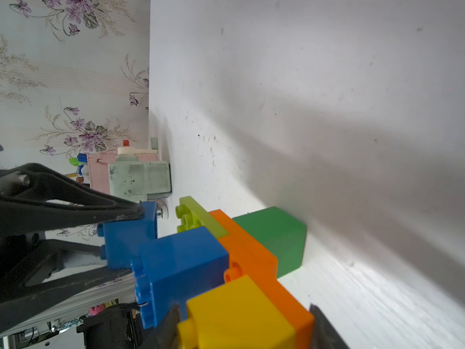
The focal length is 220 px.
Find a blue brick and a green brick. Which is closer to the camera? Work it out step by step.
Blue brick: at (180, 265), depth ≈ 9.9 cm
Green brick: at (280, 236), depth ≈ 13.7 cm
Comparison: 9.9 < 13.7
Answer: blue brick
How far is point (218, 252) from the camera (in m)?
0.105
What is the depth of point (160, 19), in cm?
35.8
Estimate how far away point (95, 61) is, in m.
0.454
